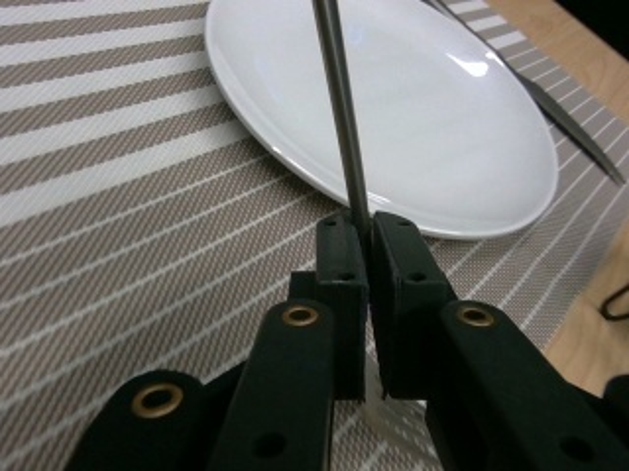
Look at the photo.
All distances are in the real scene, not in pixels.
spatial distance point (128, 87) to point (258, 205)	7.7 cm.
estimated depth of point (559, 314)	19.7 cm.
3D distance between point (368, 38) and point (260, 150)	12.6 cm.
point (128, 87) camera range	18.2 cm.
camera depth of point (533, 144)	24.4 cm.
depth margin point (368, 38) over point (260, 150)	7.4 cm.
point (258, 205) depth estimate	17.2 cm.
